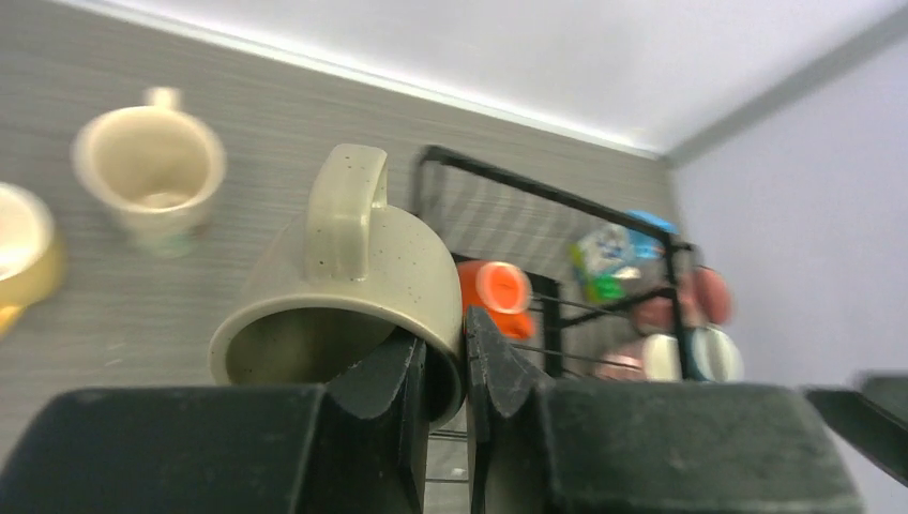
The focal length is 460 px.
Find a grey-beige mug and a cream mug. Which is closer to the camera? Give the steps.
Grey-beige mug: pixel (343, 268), depth ≈ 10.4 cm
Cream mug: pixel (149, 177), depth ≈ 43.5 cm
Comparison: 10.4 < 43.5
Answer: grey-beige mug
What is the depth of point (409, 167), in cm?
63.8
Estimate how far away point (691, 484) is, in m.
0.030
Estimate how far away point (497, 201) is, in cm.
68.9
